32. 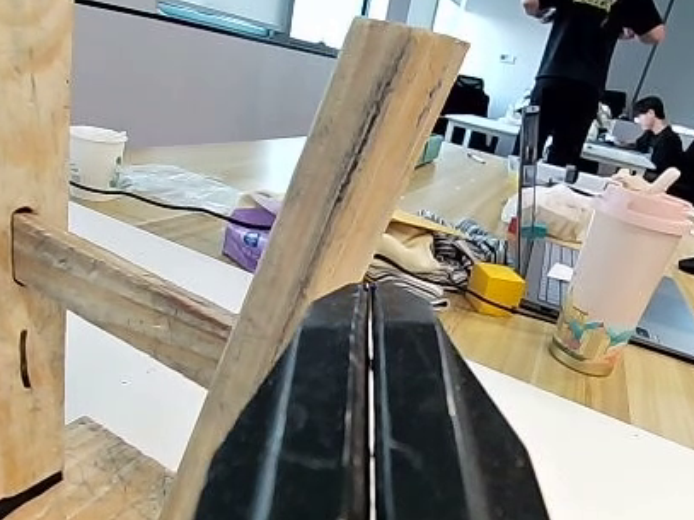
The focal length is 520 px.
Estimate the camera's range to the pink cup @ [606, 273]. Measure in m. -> Approx. 0.439 metres
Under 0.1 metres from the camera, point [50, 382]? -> No
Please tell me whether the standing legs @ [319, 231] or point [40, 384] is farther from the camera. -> Point [40, 384]
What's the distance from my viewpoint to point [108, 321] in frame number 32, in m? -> Approx. 0.169 metres
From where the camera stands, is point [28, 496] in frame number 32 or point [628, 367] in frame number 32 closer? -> Point [28, 496] in frame number 32
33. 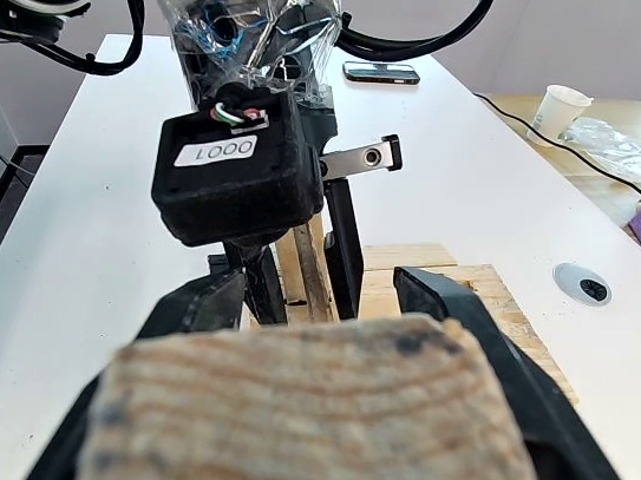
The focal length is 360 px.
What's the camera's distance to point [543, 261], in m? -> Approx. 0.387 metres
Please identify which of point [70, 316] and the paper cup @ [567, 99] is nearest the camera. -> Point [70, 316]
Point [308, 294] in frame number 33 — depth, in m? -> Approx. 0.176 metres
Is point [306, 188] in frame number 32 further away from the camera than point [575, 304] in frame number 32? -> No
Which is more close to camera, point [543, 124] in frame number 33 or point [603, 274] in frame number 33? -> Point [603, 274] in frame number 33
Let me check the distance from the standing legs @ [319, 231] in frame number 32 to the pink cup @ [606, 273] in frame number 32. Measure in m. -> Approx. 0.392 metres
